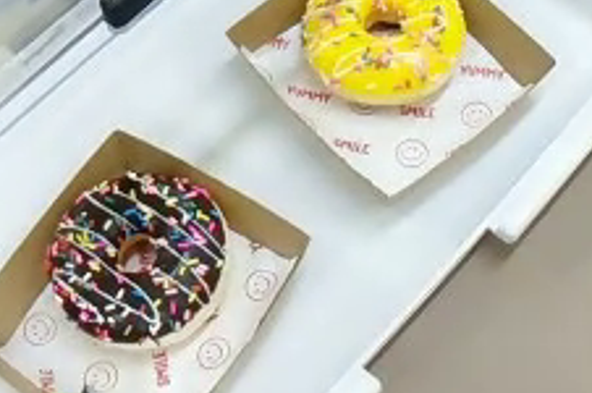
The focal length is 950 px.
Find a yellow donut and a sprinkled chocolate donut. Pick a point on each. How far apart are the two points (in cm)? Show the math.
Yellow donut: pixel (386, 27), depth ≈ 54.7 cm
Sprinkled chocolate donut: pixel (134, 258), depth ≈ 46.5 cm
Difference in the image plane ≈ 17.8 cm
Depth difference = 54.7 - 46.5 = 8.2 cm
Distance = √(difference in the image plane² + depth difference²) = √(17.8² + 8.2²) = 19.6 cm
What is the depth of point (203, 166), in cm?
52.8
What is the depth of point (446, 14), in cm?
53.7
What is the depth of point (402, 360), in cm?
47.1
